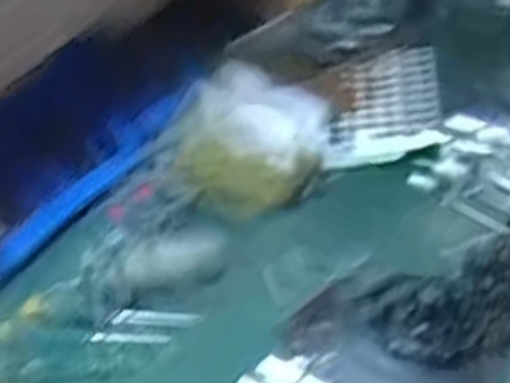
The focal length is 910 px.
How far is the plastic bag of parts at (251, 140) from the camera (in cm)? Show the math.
Edges: (293, 86), (233, 219)
True size: about 17.7 cm
Size in pixels = sqrt((293 - 233)^2 + (219 - 86)^2) = 146 px
Depth = focal length * true size / size in pixels = 910 * 17.7 / 146 = 110.3 cm
